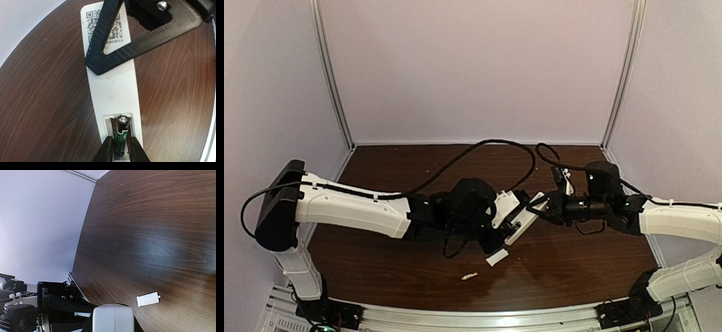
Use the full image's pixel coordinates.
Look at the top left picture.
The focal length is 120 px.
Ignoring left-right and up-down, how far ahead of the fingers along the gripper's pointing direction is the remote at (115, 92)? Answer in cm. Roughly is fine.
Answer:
Roughly 1 cm.
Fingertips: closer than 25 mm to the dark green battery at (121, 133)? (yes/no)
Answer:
Yes.
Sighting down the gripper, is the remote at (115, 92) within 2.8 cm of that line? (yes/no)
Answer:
No.
